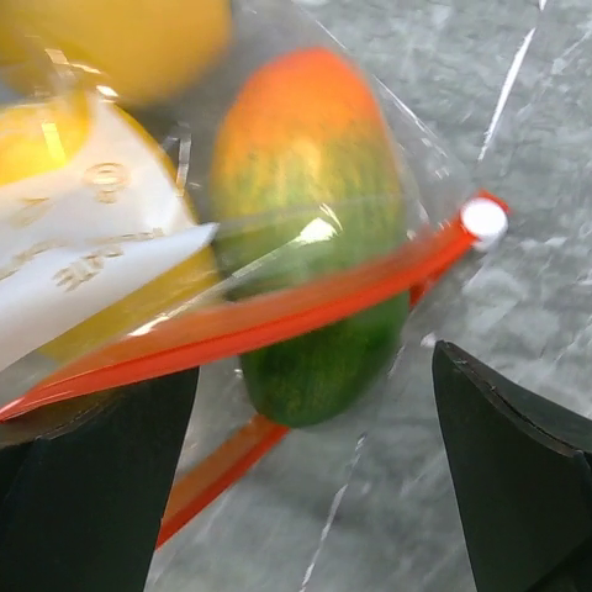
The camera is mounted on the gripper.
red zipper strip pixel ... (273, 308)
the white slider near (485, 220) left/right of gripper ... right
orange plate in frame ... N
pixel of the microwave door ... not in this picture
